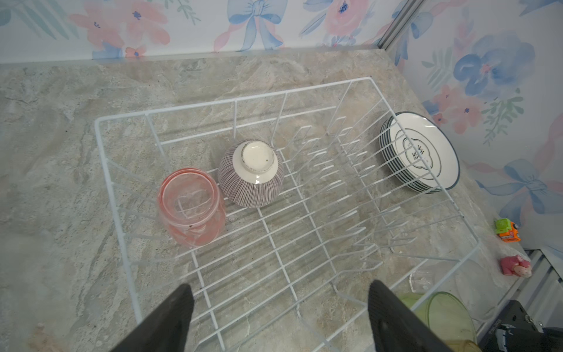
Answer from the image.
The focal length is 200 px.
Input: Which direction in the camera image, left or right, would you advise sending the gripper so it ends up nearer the pink tumbler at <182, 218>?
Output: Left
Input: Within the frame, could more equal-width items be lined up side by side to the right of the pink tumbler at <182, 218> than to its left?
Output: Yes
